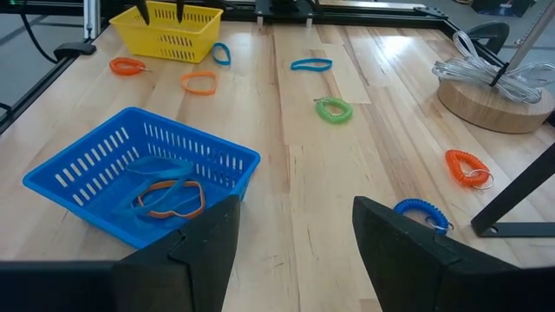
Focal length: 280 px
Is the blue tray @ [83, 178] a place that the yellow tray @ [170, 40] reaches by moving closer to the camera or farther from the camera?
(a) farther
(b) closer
b
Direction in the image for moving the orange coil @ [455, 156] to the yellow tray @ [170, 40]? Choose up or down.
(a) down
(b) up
b
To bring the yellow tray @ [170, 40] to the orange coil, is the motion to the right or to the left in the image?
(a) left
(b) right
b
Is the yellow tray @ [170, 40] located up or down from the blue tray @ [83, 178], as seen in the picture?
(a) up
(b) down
a
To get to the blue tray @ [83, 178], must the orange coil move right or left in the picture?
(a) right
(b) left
b
